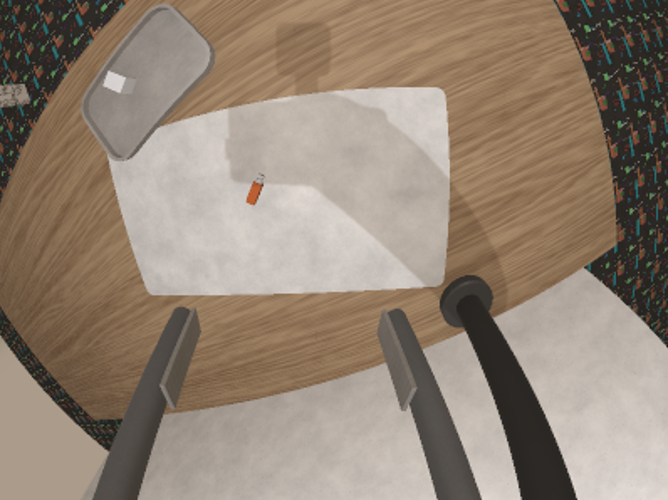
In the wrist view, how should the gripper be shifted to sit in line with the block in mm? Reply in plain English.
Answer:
250 mm to the left and 148 mm up to line up with the block.
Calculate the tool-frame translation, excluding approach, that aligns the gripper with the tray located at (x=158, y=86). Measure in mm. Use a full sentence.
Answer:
The move is 193 mm to the left and 132 mm up.
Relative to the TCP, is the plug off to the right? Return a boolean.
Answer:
false
